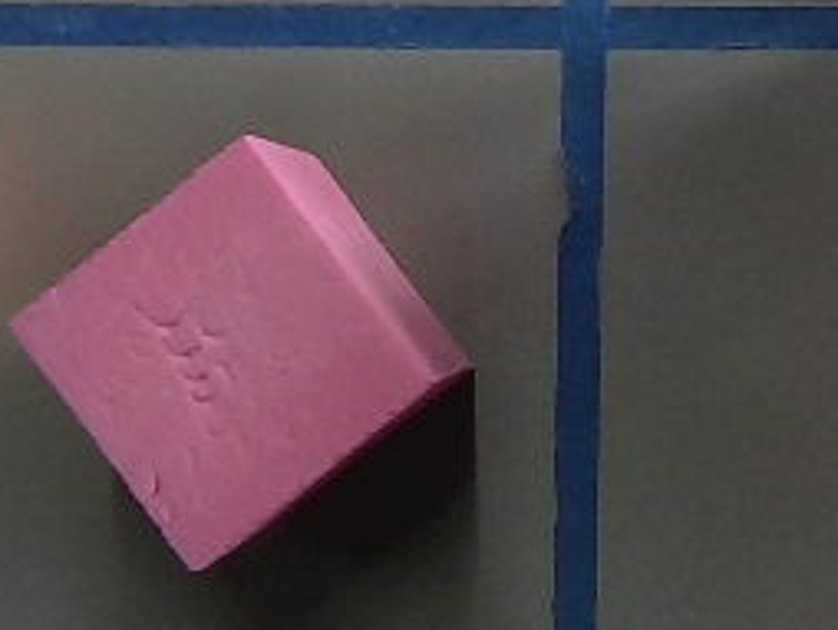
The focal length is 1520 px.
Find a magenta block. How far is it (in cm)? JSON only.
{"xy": [242, 338], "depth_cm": 29.6}
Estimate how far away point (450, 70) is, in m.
0.35
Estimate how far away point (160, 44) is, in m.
0.35
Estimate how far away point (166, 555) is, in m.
0.36
